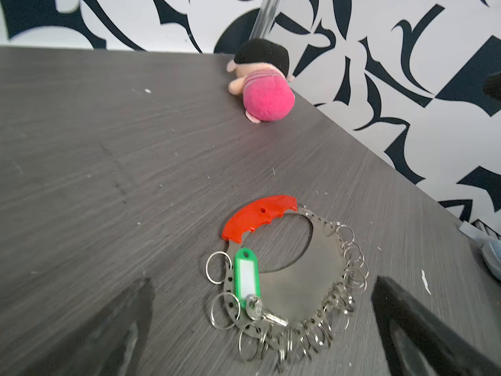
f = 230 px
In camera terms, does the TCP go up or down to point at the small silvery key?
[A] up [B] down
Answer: B
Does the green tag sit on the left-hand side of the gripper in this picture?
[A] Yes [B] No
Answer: A
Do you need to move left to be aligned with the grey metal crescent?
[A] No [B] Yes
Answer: A
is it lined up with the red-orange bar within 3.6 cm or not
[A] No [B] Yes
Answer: A
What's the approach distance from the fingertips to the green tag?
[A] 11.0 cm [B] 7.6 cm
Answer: B
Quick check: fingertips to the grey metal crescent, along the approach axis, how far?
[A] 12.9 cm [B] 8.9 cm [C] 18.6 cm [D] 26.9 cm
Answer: B
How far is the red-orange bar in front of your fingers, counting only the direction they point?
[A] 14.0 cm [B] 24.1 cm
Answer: A
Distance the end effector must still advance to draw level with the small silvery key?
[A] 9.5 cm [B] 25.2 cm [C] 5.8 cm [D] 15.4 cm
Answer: C
